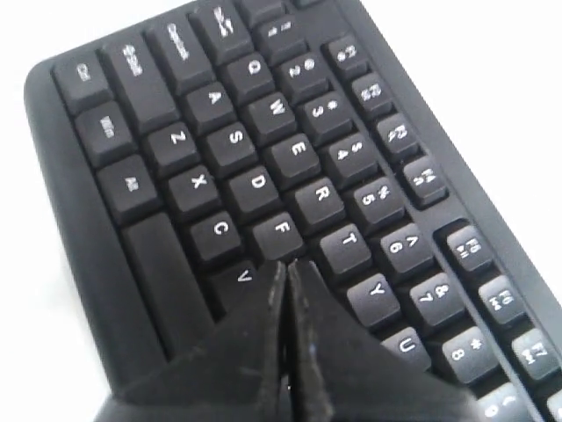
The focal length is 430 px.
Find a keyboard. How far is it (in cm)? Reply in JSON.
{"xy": [219, 138], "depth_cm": 15.9}
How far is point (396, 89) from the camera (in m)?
0.169
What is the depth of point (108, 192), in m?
0.154
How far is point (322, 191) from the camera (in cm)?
15.4
